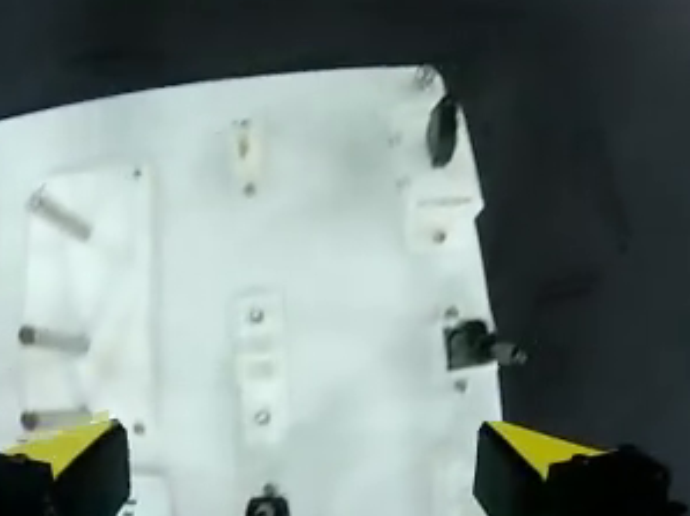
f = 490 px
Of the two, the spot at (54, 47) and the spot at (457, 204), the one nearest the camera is the spot at (457, 204).
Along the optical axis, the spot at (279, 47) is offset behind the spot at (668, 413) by 2 inches.
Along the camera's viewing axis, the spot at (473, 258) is 8 inches out.
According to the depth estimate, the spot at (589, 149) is 9 inches from the camera.
